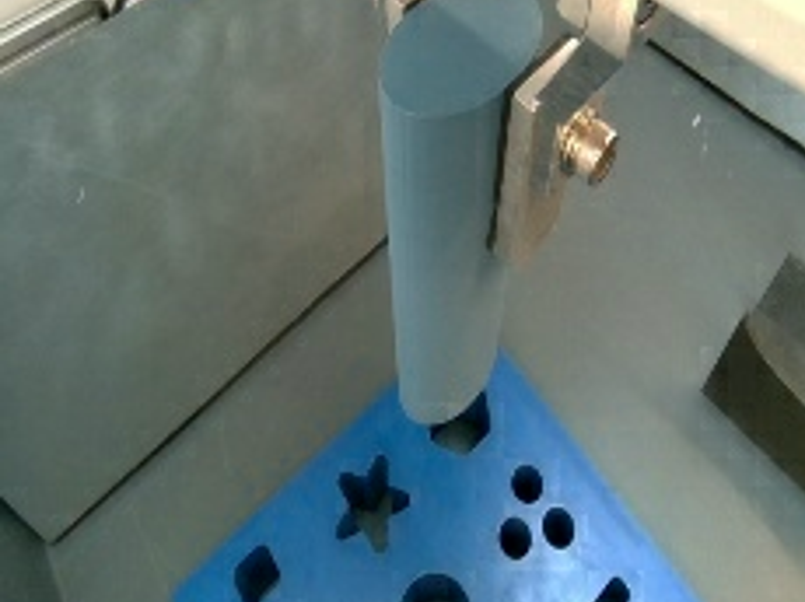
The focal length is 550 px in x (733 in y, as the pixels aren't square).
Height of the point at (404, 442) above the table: 2.0 inches
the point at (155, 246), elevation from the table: 3.2 inches
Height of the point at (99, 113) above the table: 5.4 inches
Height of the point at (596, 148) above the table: 11.5 inches
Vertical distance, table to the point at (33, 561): 0.6 inches
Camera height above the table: 14.7 inches
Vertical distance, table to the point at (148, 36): 5.9 inches
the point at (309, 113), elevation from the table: 3.4 inches
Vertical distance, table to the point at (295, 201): 2.1 inches
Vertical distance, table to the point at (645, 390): 0.0 inches
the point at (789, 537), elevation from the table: 0.0 inches
